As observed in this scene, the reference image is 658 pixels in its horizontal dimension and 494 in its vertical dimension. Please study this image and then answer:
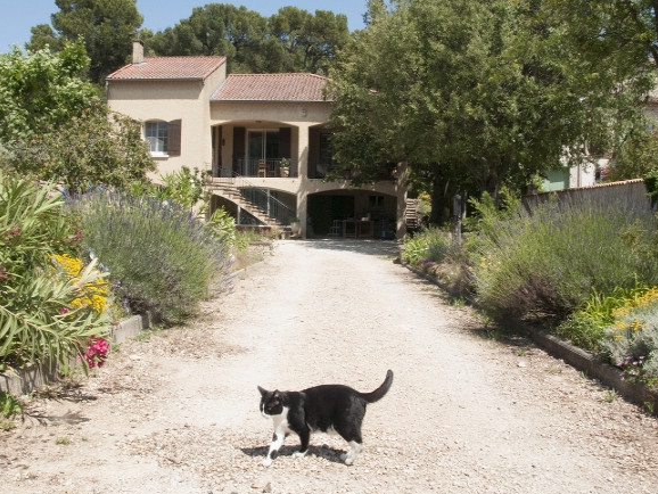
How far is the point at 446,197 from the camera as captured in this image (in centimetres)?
3581

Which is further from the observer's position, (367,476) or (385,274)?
(385,274)

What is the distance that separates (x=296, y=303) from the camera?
14.0 m

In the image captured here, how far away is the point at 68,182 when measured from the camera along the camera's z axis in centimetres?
1831

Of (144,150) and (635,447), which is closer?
(635,447)

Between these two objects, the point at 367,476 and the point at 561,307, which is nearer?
the point at 367,476

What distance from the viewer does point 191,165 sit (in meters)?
37.3

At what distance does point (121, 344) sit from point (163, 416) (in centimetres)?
296

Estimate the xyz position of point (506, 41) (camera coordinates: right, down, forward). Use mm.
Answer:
(4900, -5701, 22112)

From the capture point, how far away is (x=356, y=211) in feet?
134

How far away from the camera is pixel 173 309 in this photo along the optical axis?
1062 centimetres

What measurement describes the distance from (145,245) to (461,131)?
50.1 ft

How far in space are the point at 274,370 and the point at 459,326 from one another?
421 centimetres

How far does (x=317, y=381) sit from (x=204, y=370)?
1.30m

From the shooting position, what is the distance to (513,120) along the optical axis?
73.4 ft

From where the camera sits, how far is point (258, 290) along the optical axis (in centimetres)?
1588

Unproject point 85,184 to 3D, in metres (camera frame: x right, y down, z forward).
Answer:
(-5.60, -1.43, 18.06)

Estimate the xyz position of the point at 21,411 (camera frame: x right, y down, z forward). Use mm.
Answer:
(-2385, 1274, 6112)

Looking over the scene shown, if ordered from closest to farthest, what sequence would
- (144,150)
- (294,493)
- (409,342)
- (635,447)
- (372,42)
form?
1. (294,493)
2. (635,447)
3. (409,342)
4. (144,150)
5. (372,42)

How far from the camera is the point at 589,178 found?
1377 inches

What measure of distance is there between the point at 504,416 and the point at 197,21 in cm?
5205

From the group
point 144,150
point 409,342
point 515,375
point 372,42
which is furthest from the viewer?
point 372,42

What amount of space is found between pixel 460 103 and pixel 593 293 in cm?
1405
